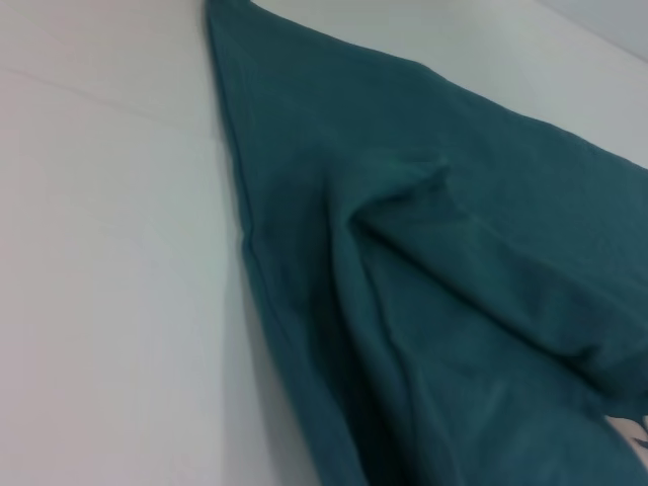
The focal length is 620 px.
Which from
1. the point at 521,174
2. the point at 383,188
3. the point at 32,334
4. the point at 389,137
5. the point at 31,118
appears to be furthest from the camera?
the point at 521,174

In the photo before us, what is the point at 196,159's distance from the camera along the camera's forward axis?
0.29m

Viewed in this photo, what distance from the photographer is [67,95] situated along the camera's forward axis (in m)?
0.28

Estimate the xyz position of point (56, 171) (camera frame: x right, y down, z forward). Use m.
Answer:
(-0.102, -0.030, 0.244)

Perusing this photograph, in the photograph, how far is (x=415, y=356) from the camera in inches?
10.47

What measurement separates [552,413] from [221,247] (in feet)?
0.56

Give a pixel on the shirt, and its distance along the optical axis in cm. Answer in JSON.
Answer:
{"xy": [425, 254], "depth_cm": 31.8}

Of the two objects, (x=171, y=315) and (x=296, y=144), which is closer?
(x=171, y=315)

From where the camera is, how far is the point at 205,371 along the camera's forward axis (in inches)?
8.49

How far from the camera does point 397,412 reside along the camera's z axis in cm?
23.9

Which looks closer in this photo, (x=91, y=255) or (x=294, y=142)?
(x=91, y=255)

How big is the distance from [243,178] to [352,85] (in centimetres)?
15.1

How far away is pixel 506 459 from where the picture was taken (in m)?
0.26

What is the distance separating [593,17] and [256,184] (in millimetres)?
805

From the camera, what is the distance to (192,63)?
1.128ft

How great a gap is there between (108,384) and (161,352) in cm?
2.2

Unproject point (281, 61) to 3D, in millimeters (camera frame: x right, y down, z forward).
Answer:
(-22, -116, 385)

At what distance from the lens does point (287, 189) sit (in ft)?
0.99
